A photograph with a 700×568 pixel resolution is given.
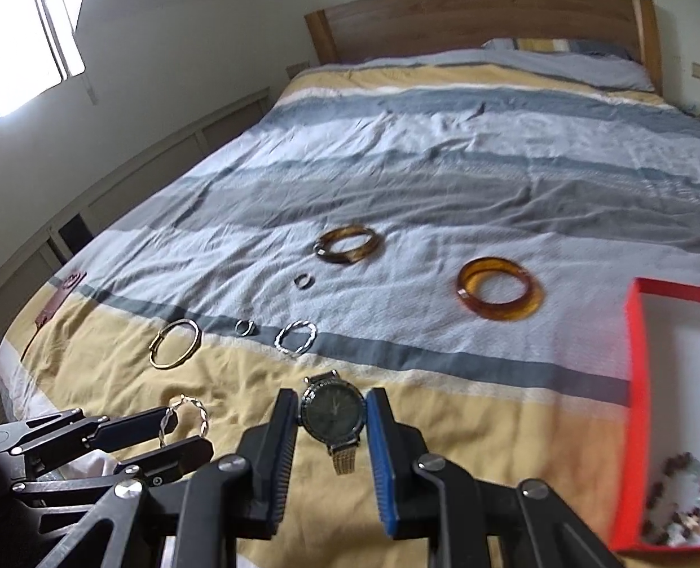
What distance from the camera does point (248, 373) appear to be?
28.8 cm

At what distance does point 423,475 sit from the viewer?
2.82 inches

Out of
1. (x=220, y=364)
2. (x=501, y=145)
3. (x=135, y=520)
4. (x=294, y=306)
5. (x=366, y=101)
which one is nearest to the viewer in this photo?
(x=135, y=520)

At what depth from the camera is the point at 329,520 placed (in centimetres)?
17.1

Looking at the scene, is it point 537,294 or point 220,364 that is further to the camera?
point 220,364

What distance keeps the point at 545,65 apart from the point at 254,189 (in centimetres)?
127.7

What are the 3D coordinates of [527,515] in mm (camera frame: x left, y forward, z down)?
(-39, 54, 48)

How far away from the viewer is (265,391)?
26.9 cm

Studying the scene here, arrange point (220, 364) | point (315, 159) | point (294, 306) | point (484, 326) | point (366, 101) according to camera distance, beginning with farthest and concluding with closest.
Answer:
point (366, 101) > point (315, 159) > point (294, 306) > point (220, 364) > point (484, 326)

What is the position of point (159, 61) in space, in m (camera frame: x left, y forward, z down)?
(0.911, 1.258, -1.123)

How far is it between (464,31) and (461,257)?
1.586 m

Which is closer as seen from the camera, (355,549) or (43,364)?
(355,549)

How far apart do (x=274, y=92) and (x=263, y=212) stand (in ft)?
6.171

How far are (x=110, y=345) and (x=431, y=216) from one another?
1.474 feet

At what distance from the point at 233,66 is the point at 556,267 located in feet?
6.800

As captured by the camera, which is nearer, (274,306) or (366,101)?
(274,306)

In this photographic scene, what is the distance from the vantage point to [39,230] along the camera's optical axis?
93.8 centimetres

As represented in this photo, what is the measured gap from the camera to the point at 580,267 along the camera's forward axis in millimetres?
292

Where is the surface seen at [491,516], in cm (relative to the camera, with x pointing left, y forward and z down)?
(-3.2, 5.9, 5.0)

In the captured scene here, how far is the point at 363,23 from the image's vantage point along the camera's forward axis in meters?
1.453

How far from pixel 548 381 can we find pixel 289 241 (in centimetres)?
34.5

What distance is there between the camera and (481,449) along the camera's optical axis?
7.56 inches

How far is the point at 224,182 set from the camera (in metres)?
0.728
